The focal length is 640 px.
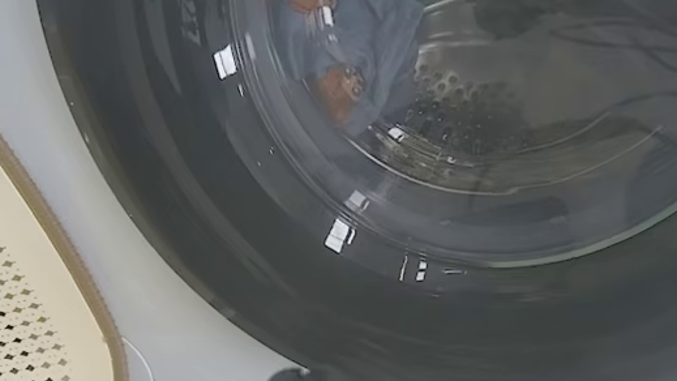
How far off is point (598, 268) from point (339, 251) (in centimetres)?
14.6

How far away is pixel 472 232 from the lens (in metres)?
0.382

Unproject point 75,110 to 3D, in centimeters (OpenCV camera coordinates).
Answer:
(-14.8, -4.4, 36.1)

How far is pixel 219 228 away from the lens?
36.4cm

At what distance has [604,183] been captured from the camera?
35.6cm

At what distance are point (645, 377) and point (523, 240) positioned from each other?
0.102 metres

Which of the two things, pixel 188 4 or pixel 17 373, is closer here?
pixel 188 4

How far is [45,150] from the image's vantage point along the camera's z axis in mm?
418

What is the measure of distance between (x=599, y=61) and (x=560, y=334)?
150 millimetres

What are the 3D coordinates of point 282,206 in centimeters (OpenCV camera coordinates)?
(-3.2, 1.1, 37.4)

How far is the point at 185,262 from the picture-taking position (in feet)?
1.235

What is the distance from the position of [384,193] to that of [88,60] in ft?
0.604

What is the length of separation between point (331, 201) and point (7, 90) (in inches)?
8.56

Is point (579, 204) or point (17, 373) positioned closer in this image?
point (579, 204)

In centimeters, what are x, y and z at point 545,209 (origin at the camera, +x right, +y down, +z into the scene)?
(12.1, 1.2, 36.9)

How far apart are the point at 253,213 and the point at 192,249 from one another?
43 mm

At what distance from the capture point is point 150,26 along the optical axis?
0.337 m

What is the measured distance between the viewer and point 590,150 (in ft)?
1.176

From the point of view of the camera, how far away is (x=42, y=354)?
464 millimetres

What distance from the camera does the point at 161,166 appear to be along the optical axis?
0.358 m

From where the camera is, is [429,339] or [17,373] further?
[17,373]
